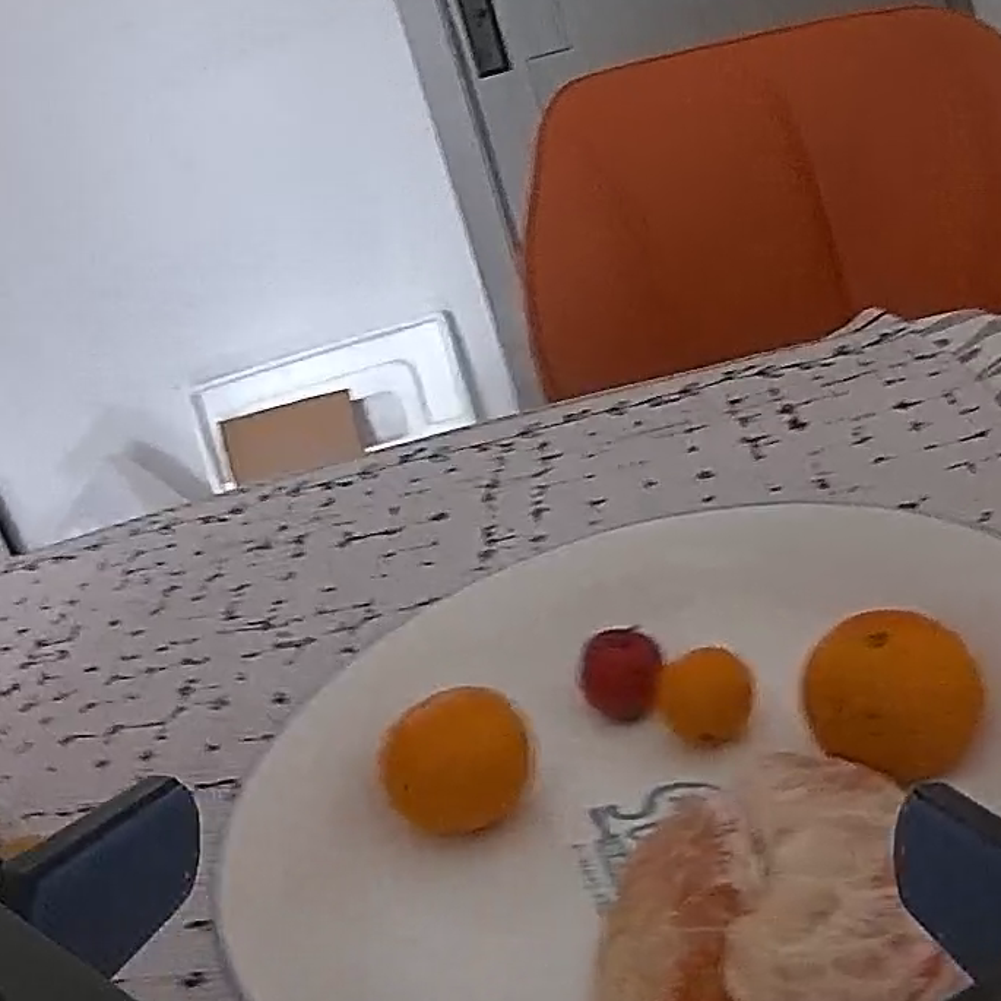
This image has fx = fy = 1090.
Q: Which way would a fan aimed from the red fruit at <621, 671> at the peeled orange at <819, 938> push the air, left or right as seen by the camera?
A: Right.
Q: If you subtract the horizontal image position of the peeled orange at <819, 938> from that of the red fruit at <621, 671>, measured from the left edge, is the result positive?
A: No.
Q: If both were the same real size, which would look bigger in the photo: the red fruit at <621, 671> or the peeled orange at <819, 938>?
A: The peeled orange.
